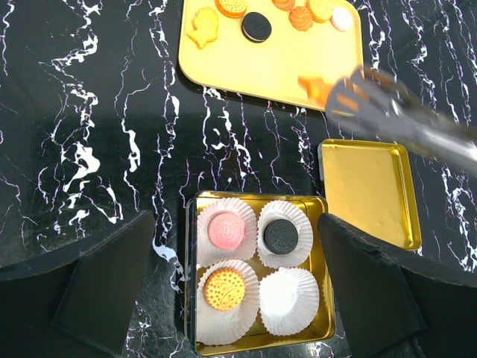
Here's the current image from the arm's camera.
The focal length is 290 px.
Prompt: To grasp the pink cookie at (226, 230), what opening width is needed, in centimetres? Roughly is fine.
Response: 4 cm

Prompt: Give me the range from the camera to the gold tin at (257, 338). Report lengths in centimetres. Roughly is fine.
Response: 33 cm

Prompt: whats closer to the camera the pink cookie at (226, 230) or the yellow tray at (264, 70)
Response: the pink cookie

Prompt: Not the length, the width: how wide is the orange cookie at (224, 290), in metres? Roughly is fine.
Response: 0.05 m

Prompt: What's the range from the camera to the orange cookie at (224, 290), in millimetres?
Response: 338 mm

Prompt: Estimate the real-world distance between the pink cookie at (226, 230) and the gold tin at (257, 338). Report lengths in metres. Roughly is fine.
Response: 0.13 m

